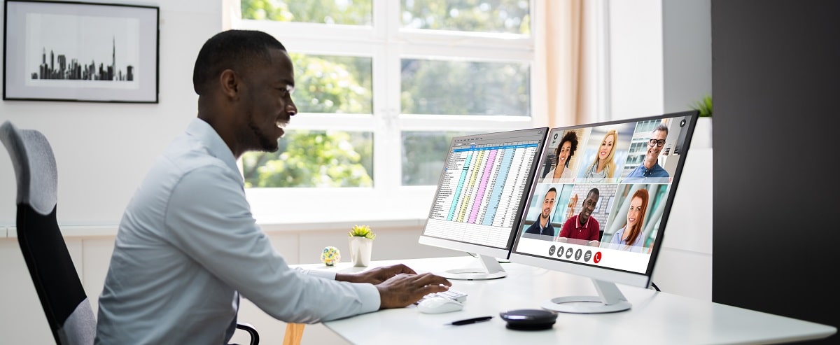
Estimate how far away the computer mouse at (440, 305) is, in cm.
154.2
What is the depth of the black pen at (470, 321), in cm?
144.8
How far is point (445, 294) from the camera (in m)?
1.680
